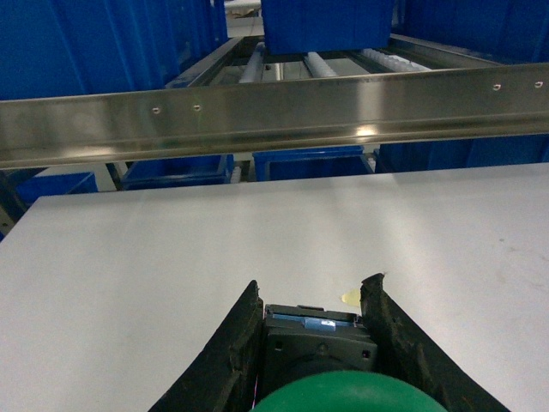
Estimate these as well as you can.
point x=134, y=298 vs point x=369, y=306 closest: point x=369, y=306
nearer the camera, point x=380, y=56 or point x=59, y=354: point x=59, y=354
point x=256, y=107 farther than point x=124, y=340 by: 8.9 cm
point x=186, y=384 distance from viewpoint: 6.3 cm
Euclidean point x=59, y=354–point x=134, y=298: 9.2 cm
